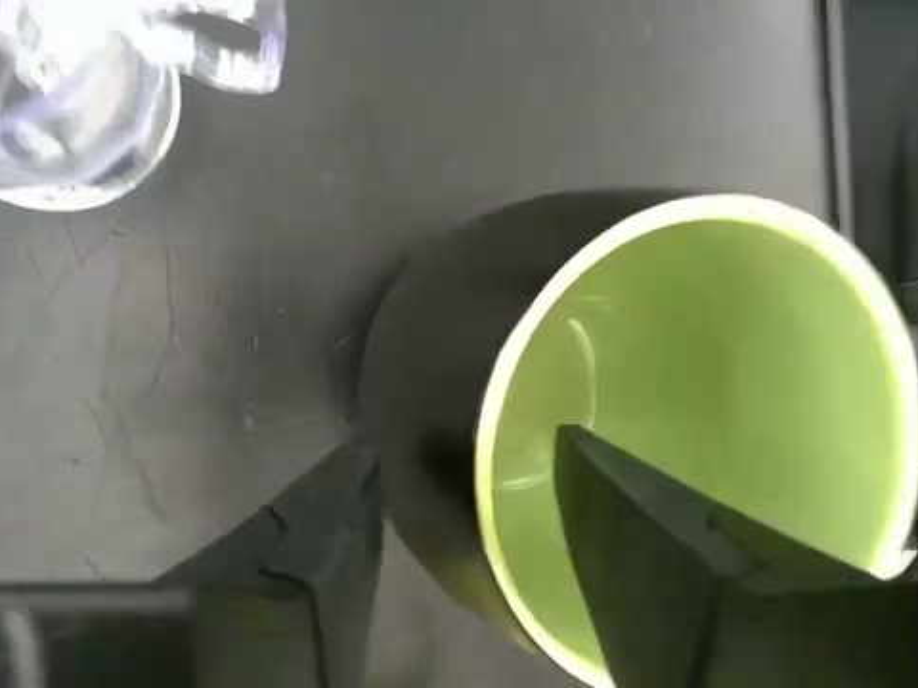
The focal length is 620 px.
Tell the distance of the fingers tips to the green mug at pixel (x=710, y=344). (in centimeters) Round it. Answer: About 7cm.
